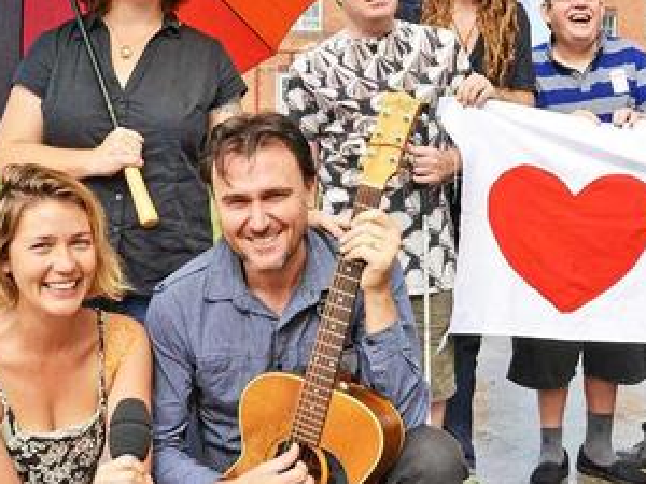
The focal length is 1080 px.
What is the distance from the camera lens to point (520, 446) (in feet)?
16.7

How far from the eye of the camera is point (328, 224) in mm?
3030

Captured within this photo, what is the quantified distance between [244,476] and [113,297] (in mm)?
591

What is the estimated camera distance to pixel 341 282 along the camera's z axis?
2.67 m

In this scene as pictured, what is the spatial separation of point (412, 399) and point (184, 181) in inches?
37.3

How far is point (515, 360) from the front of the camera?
4553 millimetres

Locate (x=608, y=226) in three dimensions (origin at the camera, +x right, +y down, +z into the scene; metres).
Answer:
(1.15, -0.06, 4.26)

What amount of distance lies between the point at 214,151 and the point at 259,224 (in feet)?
0.77

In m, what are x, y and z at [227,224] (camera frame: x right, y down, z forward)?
(-0.24, -0.04, 2.70)

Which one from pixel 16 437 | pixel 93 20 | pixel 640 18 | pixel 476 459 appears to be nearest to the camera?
pixel 16 437

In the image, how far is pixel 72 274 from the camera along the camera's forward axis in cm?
260

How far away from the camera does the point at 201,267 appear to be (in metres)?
2.85

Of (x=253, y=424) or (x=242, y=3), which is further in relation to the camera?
(x=242, y=3)

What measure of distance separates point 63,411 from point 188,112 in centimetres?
95

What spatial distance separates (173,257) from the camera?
318 cm

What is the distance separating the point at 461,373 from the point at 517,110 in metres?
1.10

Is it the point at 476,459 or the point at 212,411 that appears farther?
the point at 476,459

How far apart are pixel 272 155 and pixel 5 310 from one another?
737mm

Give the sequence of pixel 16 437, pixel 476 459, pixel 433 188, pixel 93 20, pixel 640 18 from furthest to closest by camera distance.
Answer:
pixel 640 18 → pixel 476 459 → pixel 433 188 → pixel 93 20 → pixel 16 437

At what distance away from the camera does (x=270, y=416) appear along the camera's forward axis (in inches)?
103

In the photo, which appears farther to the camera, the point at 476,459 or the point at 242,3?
the point at 476,459

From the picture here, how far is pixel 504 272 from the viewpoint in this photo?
4.26m

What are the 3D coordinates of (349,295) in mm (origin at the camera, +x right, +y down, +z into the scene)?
(67, 132, 2664)
